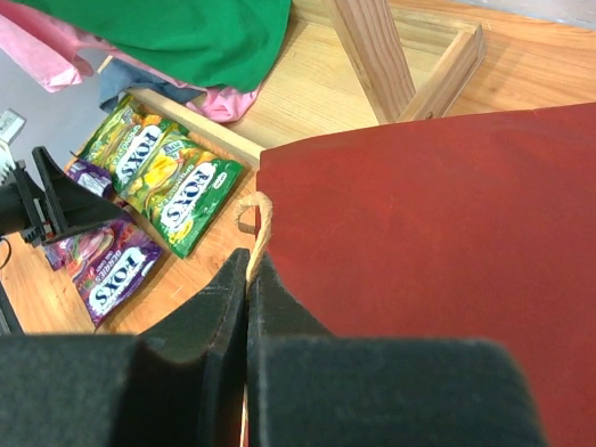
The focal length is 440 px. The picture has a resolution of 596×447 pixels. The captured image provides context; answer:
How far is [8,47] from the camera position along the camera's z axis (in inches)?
19.58

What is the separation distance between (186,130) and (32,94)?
0.994ft

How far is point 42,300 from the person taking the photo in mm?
641

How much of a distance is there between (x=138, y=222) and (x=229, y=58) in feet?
0.865

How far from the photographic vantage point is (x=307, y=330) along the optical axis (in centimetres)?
8.3

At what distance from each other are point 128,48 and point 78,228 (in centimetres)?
24.7

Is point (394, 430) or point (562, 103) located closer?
point (394, 430)

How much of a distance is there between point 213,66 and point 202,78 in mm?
22

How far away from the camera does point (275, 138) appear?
22.43 inches

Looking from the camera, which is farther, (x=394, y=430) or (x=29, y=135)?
(x=29, y=135)

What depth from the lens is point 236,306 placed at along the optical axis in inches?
3.70

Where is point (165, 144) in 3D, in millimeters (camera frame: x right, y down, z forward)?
(-190, -114, 621)

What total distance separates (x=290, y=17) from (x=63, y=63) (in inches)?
12.49

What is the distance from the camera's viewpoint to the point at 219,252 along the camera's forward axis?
541 millimetres

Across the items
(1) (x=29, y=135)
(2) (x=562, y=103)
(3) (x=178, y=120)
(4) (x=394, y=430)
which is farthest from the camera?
(1) (x=29, y=135)

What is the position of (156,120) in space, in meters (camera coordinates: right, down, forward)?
(-0.214, -0.156, 0.651)

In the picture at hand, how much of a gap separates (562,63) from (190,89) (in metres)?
0.465

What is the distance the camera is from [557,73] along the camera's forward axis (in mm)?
452

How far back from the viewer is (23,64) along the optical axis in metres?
0.522

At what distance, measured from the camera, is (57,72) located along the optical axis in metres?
0.533

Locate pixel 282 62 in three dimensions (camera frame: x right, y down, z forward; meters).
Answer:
(-0.023, -0.229, 0.619)

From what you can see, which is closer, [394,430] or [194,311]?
[394,430]

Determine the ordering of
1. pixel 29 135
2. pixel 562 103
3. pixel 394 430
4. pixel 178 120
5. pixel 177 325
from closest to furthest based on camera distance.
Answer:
pixel 394 430
pixel 177 325
pixel 562 103
pixel 178 120
pixel 29 135
